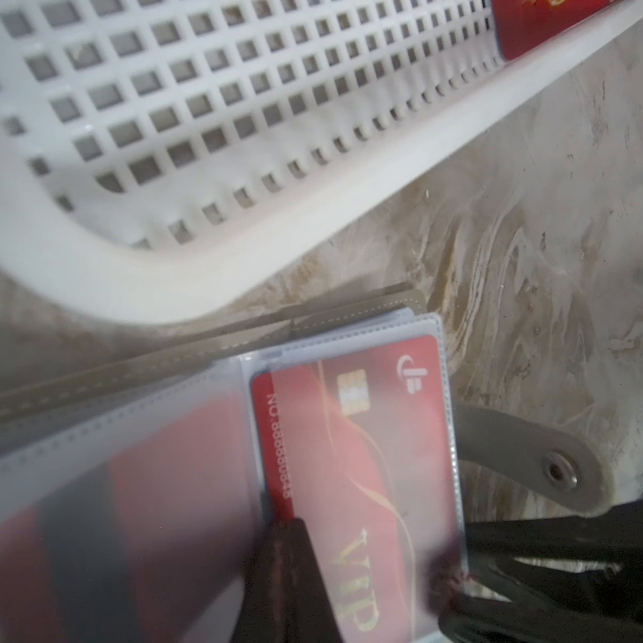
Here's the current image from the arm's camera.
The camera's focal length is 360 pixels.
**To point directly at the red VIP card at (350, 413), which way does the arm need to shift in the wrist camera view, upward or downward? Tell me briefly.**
Go up.

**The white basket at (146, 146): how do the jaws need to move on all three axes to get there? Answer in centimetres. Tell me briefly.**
Approximately 3.1 centimeters left, 8.7 centimeters up and 2.8 centimeters forward.

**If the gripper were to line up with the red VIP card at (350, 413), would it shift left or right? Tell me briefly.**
From what I can see, right.

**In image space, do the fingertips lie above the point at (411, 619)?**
Yes.

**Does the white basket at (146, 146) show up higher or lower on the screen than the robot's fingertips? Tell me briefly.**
The white basket at (146, 146) is higher in the frame.

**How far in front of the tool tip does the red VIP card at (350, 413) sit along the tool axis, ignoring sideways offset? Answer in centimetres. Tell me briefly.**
Roughly 1.6 centimeters.

